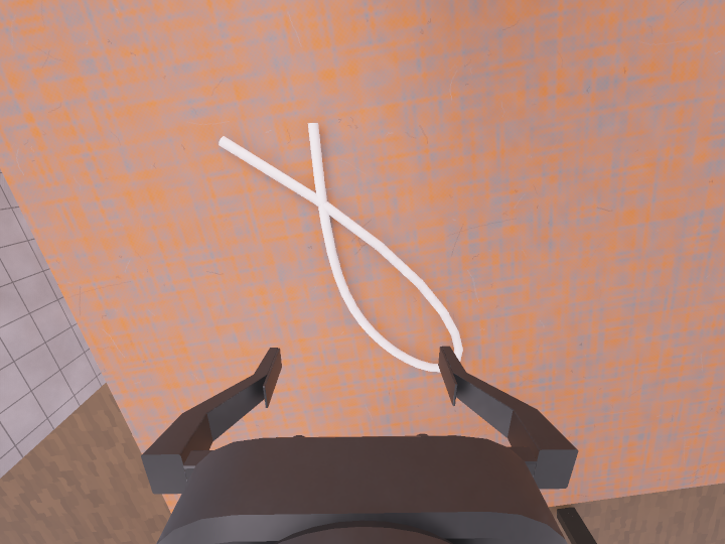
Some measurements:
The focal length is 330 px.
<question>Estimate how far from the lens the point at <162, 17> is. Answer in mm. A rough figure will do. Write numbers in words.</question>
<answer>one hundred sixty-six millimetres</answer>
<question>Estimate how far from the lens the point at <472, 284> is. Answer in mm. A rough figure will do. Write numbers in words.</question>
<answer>two hundred sixteen millimetres</answer>
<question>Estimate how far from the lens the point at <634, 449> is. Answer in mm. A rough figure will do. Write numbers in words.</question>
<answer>two hundred sixty-five millimetres</answer>
